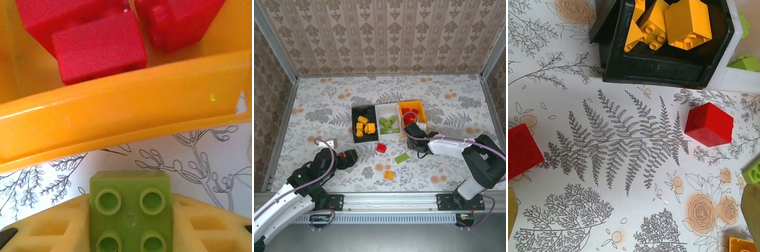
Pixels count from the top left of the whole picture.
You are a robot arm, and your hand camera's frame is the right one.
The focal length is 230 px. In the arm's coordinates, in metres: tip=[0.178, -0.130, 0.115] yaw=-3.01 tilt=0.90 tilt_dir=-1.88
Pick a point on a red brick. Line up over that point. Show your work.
Red brick: pixel (511, 151)
Spot straight below the gripper: (566, 193)
Gap right in the image ≈ -0.045 m
Gap up in the image ≈ 0.028 m
Image right, in the arm's axes = (cos(yaw), sin(yaw)) = (cos(-3.01), sin(-3.01)) = (-0.991, -0.131)
Image up, in the arm's axes = (-sin(yaw), cos(yaw)) = (0.131, -0.991)
Move = gap right × image right + gap up × image up = -0.045 × (-0.991, -0.131) + 0.028 × (0.131, -0.991) = (0.048, -0.022) m
New position = tip + move = (0.178, -0.130) + (0.048, -0.022) = (0.226, -0.152) m
Length of the move = √(0.048² + (-0.022)²) = 0.053 m
Lined up to begin with (within 0.02 m)? 0.053 ≥ 0.02, so no
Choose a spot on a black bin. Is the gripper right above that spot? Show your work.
Black bin: pixel (663, 69)
Spot straight below the gripper: (566, 193)
Gap right in the image ≈ 0.074 m
Gap up in the image ≈ 0.111 m
Image right, in the arm's axes = (cos(yaw), sin(yaw)) = (cos(-3.01), sin(-3.01)) = (-0.991, -0.131)
Image up, in the arm's axes = (-sin(yaw), cos(yaw)) = (0.131, -0.991)
Move = gap right × image right + gap up × image up = 0.074 × (-0.991, -0.131) + 0.111 × (0.131, -0.991) = (-0.059, -0.120) m
New position = tip + move = (0.178, -0.130) + (-0.059, -0.120) = (0.119, -0.250) m
Length of the move = √((-0.059)² + (-0.120)²) = 0.134 m
Lined up (within 0.02 m)? 0.134 ≥ 0.02, so no
